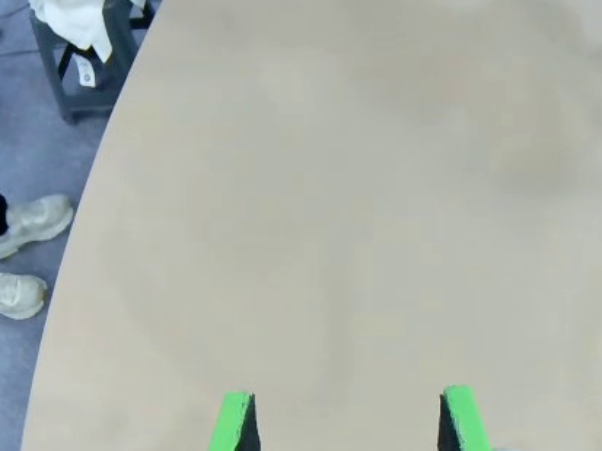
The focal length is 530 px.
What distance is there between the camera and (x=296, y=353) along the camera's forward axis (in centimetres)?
39.1

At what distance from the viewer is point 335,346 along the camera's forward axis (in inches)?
15.46

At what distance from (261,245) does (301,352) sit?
93mm

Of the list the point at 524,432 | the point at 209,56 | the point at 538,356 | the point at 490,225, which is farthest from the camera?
the point at 209,56

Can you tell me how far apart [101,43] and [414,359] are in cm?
121.8

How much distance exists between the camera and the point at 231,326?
1.315ft

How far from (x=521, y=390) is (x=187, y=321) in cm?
26.8

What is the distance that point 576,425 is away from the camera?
35.9cm

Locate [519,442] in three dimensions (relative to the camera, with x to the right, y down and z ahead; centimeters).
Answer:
(16.6, 16.5, 35.5)

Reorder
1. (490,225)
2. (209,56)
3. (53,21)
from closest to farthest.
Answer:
(490,225) < (209,56) < (53,21)

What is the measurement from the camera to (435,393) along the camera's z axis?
1.231 ft

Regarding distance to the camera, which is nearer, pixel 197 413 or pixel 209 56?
pixel 197 413

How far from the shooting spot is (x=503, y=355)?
1.269ft

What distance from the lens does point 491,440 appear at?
0.357 meters

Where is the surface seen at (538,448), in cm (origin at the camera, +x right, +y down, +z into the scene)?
(18.2, 17.0, 35.2)

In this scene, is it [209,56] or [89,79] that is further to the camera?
[89,79]

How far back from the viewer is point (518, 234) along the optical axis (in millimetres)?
433

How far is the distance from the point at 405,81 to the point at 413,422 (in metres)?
0.323

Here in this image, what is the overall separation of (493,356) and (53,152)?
153.4 cm

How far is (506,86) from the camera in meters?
0.505

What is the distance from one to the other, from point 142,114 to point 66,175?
116.4 centimetres

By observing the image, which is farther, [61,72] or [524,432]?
[61,72]

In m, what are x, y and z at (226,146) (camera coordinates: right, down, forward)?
(-0.067, -0.071, 0.472)
